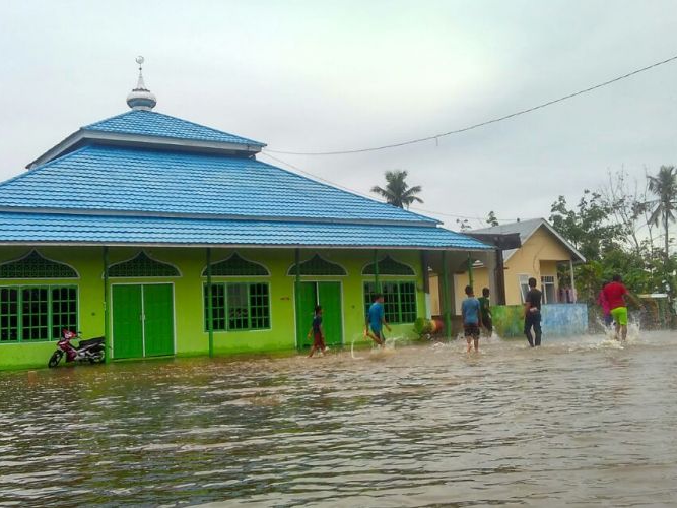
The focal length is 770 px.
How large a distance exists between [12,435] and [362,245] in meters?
14.7

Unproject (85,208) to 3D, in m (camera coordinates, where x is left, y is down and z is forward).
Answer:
(6.27, -1.12, 19.20)

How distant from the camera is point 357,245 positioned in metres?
21.4

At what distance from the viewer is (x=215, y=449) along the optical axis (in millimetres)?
6109

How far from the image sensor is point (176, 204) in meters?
20.9

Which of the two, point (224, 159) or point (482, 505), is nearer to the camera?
point (482, 505)

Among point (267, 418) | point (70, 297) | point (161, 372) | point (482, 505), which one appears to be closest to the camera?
point (482, 505)

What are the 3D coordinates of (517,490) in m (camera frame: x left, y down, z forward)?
(-1.02, 1.35, 4.41)

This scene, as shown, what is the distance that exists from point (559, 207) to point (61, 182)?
2974 cm

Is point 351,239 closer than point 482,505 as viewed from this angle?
No

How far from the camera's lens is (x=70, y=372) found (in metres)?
16.4

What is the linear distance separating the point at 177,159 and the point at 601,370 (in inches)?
642

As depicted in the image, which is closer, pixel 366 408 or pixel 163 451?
pixel 163 451

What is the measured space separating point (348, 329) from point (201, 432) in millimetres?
16400

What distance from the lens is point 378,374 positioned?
39.9 ft

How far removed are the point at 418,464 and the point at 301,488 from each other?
2.96 ft

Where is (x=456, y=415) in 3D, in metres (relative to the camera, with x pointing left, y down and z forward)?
(-1.12, 1.53, 7.33)

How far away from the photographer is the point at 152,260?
2013 centimetres

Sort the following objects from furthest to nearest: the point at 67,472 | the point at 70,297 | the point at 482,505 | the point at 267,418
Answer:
the point at 70,297 → the point at 267,418 → the point at 67,472 → the point at 482,505

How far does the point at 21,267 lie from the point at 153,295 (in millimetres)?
3328

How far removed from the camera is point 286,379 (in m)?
12.0

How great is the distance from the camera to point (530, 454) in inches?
210

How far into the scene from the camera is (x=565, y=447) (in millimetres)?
5488
